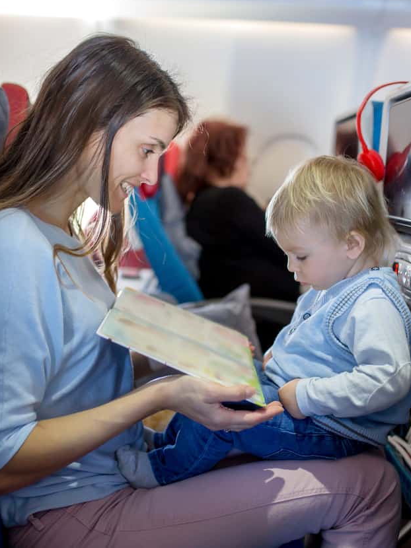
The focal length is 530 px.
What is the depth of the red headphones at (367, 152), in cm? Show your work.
Edges: (399, 81), (375, 180)
Physical size ≈ 25.7 cm
Apparent size = sqrt((399 - 375)^2 + (180 - 81)^2) = 102 px
Distance from the camera = focal length * physical size / apparent size = 530 * 25.7 / 102 = 133.5 cm
